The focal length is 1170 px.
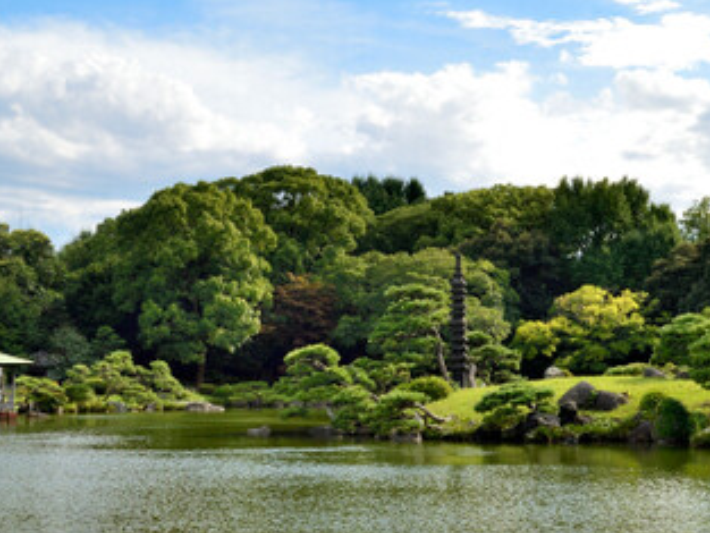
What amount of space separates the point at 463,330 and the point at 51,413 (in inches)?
735

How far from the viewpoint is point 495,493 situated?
2016 centimetres

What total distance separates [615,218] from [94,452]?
37.1 meters

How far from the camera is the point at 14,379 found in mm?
47330

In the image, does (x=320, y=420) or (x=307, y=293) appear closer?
(x=320, y=420)

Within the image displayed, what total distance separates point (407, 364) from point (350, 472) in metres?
14.4

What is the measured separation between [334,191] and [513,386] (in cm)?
3739

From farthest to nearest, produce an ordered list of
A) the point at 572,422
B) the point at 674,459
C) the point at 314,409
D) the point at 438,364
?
the point at 314,409
the point at 438,364
the point at 572,422
the point at 674,459

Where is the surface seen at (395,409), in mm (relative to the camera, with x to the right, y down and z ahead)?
(1144, 3977, 32640)

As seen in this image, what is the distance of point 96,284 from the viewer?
61285 millimetres

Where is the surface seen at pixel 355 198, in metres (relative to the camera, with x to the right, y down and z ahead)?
(0.01, -4.02, 68.95)

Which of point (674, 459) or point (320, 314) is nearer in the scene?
point (674, 459)

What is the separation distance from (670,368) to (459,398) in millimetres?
6580

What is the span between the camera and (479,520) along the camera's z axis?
673 inches

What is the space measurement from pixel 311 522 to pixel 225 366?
145 feet

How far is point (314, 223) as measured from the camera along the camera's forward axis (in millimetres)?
64677

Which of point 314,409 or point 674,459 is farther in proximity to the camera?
point 314,409

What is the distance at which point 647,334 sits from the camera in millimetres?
42406

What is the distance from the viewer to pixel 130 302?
58.0 metres

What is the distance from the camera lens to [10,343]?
5816 cm

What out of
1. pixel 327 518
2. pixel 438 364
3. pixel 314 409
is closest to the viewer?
pixel 327 518

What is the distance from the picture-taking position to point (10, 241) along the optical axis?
64.3 m

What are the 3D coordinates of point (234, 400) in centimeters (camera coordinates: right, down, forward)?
(-546, 609, 5361)
